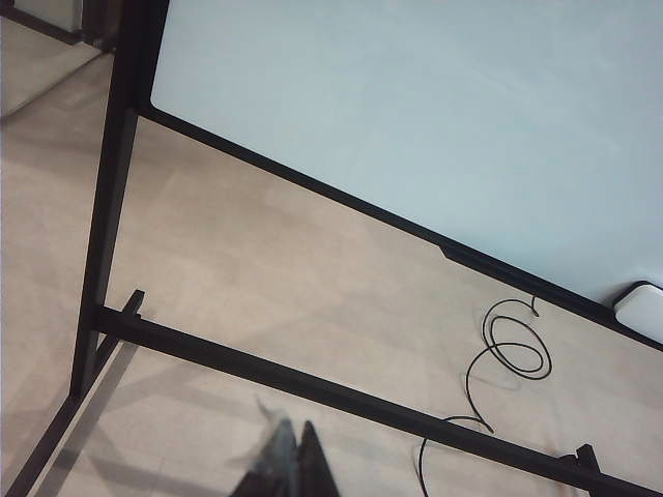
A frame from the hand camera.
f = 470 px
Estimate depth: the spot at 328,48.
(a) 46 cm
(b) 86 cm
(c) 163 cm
(a) 46 cm
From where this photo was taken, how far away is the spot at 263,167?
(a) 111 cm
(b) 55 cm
(b) 55 cm
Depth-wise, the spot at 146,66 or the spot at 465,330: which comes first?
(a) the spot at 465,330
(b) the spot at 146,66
(b) the spot at 146,66
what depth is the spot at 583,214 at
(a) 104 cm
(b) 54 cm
(b) 54 cm
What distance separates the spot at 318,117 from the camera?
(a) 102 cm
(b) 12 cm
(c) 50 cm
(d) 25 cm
(c) 50 cm
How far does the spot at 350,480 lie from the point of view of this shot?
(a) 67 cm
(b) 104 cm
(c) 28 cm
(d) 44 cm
(b) 104 cm
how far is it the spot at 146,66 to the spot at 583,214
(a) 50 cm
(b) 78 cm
(a) 50 cm
